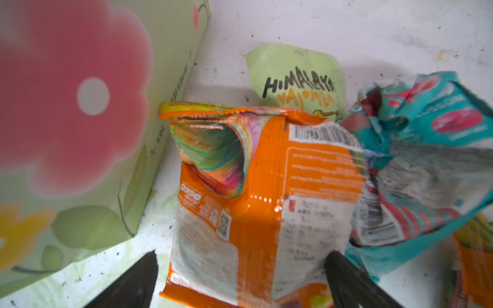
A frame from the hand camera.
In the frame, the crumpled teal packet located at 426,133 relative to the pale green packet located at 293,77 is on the right.
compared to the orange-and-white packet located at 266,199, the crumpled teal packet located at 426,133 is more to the right in this shot.
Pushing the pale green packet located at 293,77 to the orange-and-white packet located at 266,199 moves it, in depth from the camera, closer
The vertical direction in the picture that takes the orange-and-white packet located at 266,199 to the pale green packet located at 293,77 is up.
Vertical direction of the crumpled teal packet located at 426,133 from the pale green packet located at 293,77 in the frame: down
